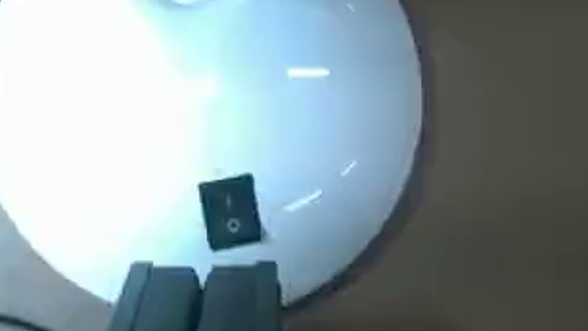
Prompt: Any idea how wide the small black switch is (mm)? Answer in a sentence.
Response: Edge to edge, the small black switch spans 15 millimetres.

